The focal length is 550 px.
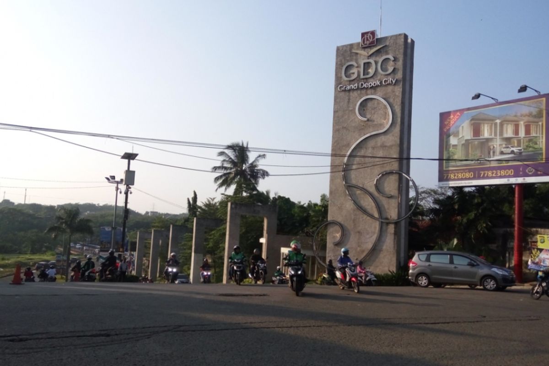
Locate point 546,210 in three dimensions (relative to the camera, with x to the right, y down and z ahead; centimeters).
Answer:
(1816, 181, 3697)

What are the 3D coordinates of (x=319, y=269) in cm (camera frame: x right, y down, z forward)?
(288, 559, 3578)

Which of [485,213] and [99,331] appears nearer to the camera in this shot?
[99,331]

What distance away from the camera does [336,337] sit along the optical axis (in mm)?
8672

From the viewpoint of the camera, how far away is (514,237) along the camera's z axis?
31.4 m

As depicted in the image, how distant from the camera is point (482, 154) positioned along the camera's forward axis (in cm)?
3020

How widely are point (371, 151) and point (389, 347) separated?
819 inches

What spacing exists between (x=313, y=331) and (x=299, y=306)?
3.26 meters

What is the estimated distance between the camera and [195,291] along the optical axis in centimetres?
1538

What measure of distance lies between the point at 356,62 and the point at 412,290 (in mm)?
14000

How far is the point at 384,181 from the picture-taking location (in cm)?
2770

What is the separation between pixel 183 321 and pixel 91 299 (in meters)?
3.69

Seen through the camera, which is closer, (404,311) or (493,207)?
(404,311)

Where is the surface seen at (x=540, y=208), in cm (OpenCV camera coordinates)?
(1761, 171, 3666)

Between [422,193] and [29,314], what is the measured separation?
3292cm

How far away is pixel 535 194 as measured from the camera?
3700 cm

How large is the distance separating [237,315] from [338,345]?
111 inches

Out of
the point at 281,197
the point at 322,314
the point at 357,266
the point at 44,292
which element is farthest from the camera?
the point at 281,197

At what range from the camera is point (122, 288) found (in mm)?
15742

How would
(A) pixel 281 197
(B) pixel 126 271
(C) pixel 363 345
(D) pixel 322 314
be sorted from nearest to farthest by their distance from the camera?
(C) pixel 363 345
(D) pixel 322 314
(B) pixel 126 271
(A) pixel 281 197

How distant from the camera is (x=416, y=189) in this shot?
26.9 m

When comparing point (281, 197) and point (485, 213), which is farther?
point (281, 197)

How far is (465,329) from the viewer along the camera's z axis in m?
10.1
